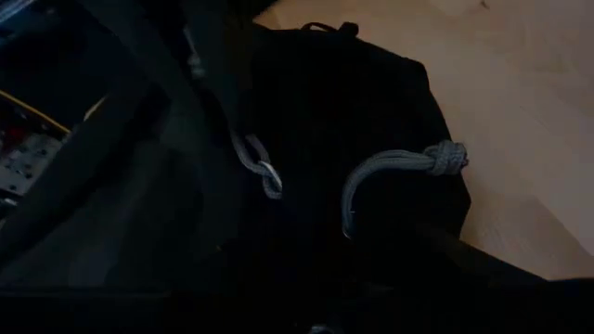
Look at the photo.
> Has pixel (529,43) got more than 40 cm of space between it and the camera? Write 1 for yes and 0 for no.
0
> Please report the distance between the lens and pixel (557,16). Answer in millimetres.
I'd estimate 210 mm.
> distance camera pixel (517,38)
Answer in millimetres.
Looks like 218 mm.
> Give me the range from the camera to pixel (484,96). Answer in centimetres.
Roughly 20.9 cm.
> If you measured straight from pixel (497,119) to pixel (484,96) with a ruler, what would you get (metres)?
~0.022 m
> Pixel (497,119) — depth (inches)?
Maybe 7.7 in.
